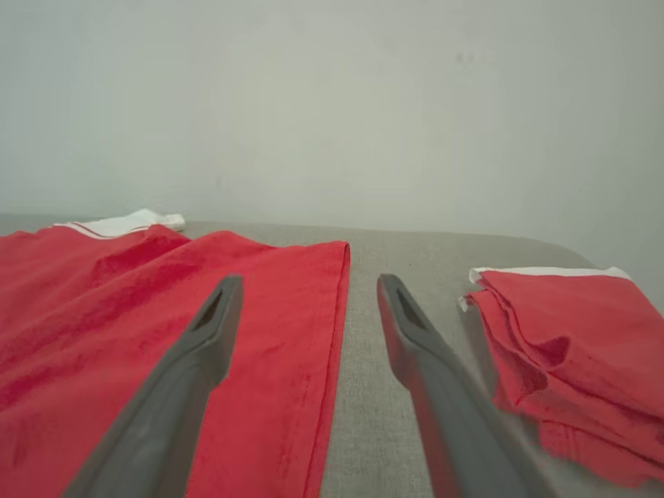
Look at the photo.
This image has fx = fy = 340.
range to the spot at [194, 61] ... 0.494 meters
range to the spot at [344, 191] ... 0.584 meters
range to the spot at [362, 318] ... 0.286 meters
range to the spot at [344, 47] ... 0.477 meters
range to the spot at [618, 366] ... 0.186 meters
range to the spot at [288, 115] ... 0.527 meters
